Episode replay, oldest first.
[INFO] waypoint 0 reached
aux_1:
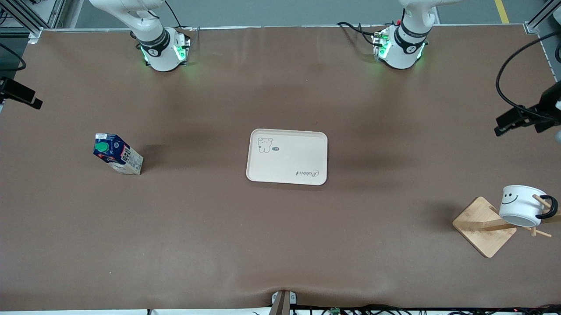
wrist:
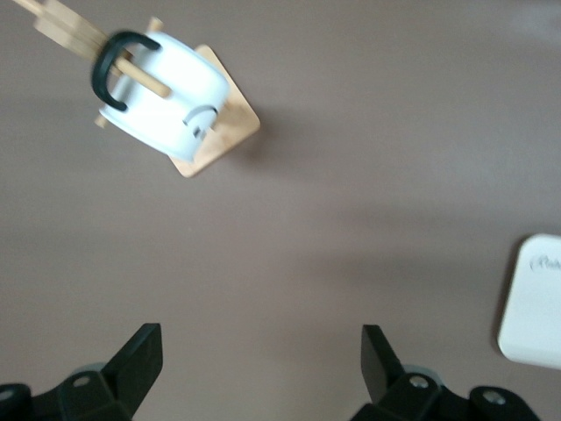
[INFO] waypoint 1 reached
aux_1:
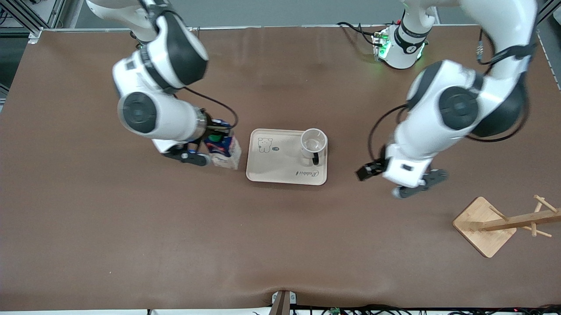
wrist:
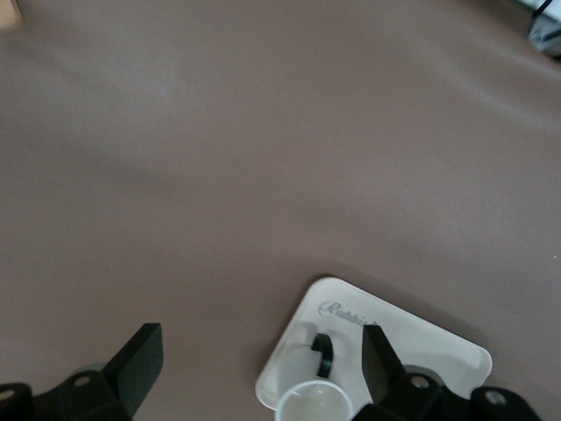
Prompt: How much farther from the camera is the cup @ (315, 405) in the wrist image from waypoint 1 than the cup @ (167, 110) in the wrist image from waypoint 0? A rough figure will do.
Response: 185 millimetres

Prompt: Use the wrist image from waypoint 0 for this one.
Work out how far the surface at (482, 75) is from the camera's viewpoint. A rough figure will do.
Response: around 548 millimetres

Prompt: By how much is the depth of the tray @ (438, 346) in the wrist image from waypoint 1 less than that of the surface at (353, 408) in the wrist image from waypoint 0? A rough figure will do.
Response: 115 millimetres

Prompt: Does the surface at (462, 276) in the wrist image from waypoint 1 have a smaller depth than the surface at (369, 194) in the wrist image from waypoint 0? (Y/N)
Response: Y

